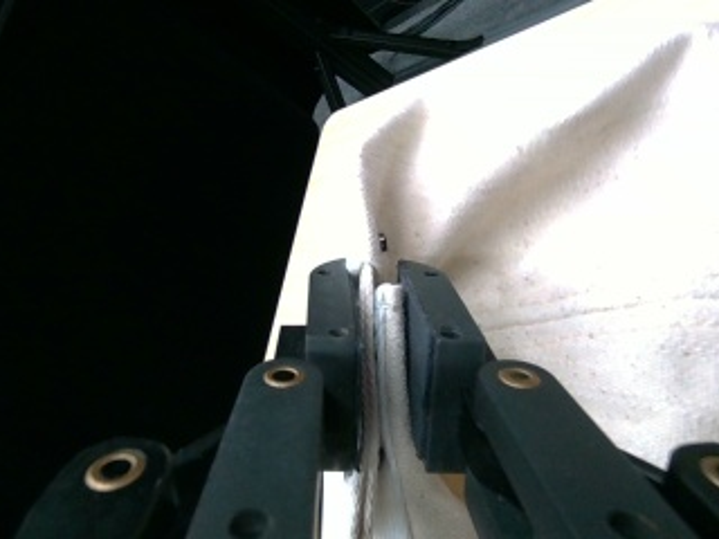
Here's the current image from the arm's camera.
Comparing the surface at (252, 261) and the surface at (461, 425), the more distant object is the surface at (252, 261).
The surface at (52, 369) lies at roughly 39.3 in from the camera.
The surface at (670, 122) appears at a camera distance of 6.3 in.
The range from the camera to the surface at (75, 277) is 40.5 in.
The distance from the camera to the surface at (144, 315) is 44.5 in.
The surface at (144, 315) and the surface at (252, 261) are 12.7 in apart.
